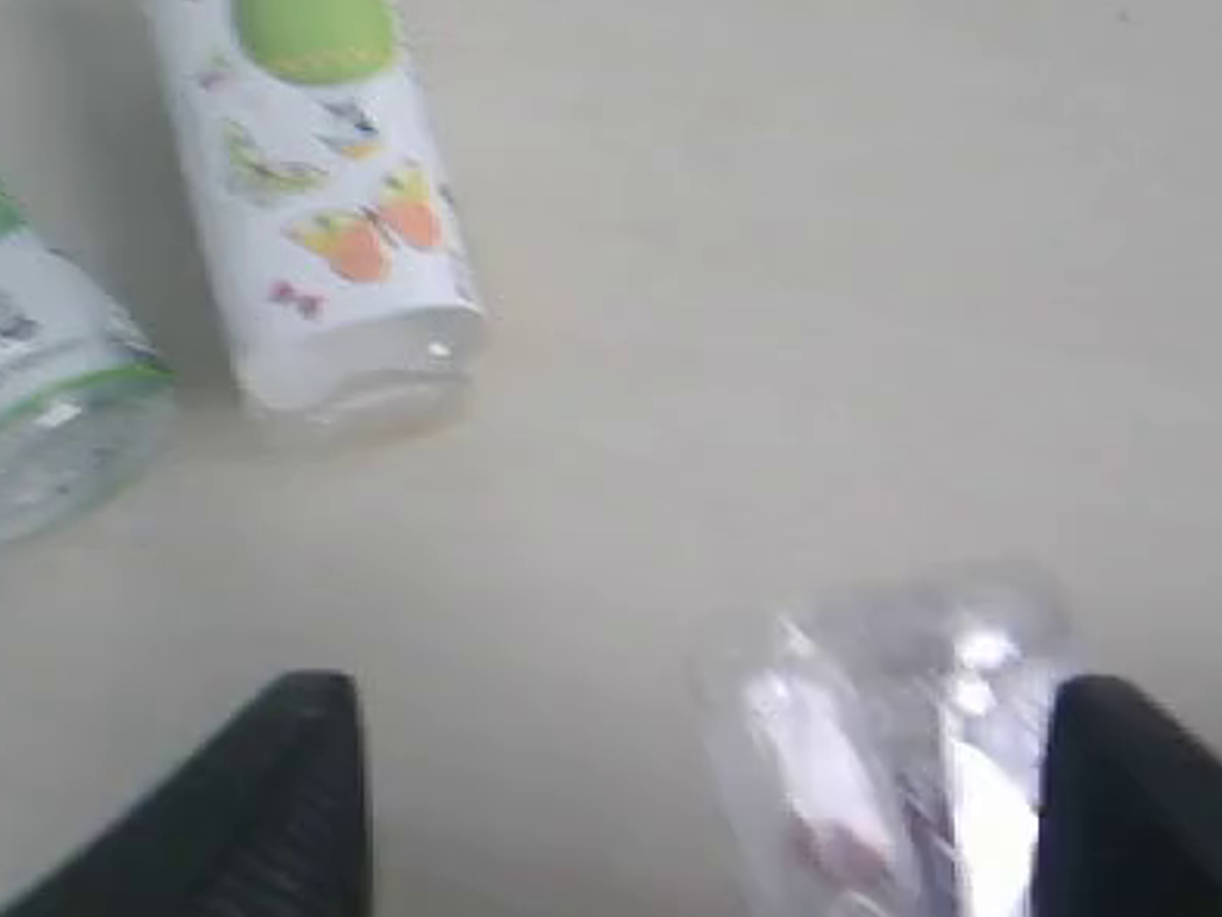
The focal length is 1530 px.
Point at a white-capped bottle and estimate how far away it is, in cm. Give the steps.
Pixel: (346, 296)
Edges: (176, 122), (407, 61)
Span in pixels = √((407 - 176)² + (122 - 61)²) = 239 px
Real span ≈ 5.9 cm
Distance = focal length × real span / span in pixels = 1530 × 5.9 / 239 = 37.8 cm
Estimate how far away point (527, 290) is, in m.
0.434
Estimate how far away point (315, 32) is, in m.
0.383
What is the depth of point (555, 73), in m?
0.449
